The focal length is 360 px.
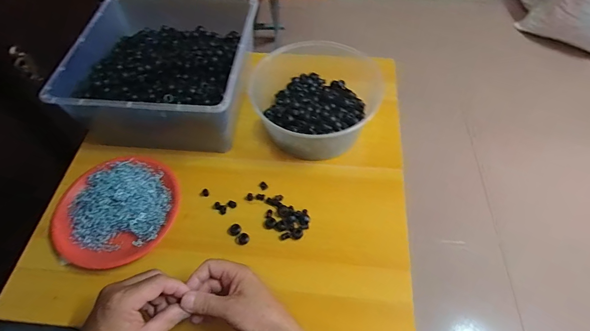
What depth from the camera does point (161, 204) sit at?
58.1cm

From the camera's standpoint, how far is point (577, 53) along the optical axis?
4.793 feet

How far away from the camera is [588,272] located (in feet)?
2.925

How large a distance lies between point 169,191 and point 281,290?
248 mm

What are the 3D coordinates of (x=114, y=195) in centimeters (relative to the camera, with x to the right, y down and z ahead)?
(-28.6, 4.8, 56.6)

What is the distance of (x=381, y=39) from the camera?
184.7cm

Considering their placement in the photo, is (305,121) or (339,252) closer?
(339,252)

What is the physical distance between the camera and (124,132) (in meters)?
0.693

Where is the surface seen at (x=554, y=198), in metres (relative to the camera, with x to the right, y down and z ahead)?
(0.709, 0.091, 0.976)

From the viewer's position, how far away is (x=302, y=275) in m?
0.530

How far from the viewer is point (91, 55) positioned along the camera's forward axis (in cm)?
67.6

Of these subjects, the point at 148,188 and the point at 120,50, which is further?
the point at 120,50

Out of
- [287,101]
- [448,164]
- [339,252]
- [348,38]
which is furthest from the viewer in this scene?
[348,38]

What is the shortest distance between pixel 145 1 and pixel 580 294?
1213mm

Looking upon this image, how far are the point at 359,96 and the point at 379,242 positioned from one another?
0.940 feet

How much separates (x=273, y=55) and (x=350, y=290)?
41.9cm

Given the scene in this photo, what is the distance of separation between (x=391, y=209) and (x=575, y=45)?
1396mm

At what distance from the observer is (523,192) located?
103.6cm

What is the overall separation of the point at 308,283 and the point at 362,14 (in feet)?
5.273

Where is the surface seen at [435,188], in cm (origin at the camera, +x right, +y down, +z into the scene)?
(46.9, 7.6, 119.5)

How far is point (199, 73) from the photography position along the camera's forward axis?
0.664 m

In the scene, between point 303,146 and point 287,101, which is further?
point 287,101

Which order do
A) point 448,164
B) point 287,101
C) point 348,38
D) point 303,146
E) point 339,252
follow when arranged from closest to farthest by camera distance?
1. point 339,252
2. point 303,146
3. point 287,101
4. point 448,164
5. point 348,38
